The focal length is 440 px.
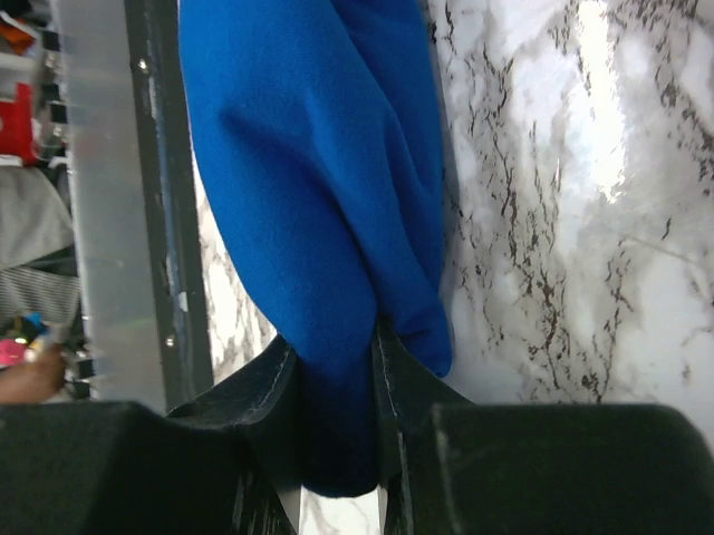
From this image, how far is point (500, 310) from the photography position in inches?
5.38

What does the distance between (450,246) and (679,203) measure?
66mm

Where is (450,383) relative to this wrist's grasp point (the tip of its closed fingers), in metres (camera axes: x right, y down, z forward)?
(0.038, 0.021, 0.005)

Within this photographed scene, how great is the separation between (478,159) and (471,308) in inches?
1.88

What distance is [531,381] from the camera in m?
0.130

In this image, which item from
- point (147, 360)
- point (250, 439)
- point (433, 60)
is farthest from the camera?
point (147, 360)

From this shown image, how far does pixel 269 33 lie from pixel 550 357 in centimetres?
11.3

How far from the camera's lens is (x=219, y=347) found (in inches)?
12.34

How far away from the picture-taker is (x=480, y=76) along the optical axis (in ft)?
0.440

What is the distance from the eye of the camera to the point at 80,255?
0.725m

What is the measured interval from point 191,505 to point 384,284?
0.270 ft

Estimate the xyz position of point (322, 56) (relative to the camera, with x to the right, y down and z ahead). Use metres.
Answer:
(-0.009, -0.052, 0.107)

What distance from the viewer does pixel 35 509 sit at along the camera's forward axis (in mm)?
30

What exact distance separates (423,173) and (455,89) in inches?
1.23

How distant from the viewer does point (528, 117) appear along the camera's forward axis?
12.3 centimetres

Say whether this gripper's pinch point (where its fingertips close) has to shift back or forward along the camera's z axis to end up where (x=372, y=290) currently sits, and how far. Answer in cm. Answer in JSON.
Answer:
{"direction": "back", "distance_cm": 2.5}

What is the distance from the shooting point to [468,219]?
143 millimetres

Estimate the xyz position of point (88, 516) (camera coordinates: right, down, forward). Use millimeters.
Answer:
(-20, 18, 32)

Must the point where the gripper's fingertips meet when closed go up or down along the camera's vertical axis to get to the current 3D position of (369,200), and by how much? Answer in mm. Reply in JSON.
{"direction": "up", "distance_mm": 38}

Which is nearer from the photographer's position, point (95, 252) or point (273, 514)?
point (273, 514)

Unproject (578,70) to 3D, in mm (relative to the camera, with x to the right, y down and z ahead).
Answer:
(57, -52, 112)

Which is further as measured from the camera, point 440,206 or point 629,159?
point 440,206

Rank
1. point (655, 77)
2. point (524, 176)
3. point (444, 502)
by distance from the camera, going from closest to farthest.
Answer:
point (444, 502) < point (655, 77) < point (524, 176)

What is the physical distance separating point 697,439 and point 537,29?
119 mm

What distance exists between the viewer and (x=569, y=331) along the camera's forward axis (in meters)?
0.120

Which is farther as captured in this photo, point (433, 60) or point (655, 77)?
point (433, 60)

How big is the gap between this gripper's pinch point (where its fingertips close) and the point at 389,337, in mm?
30
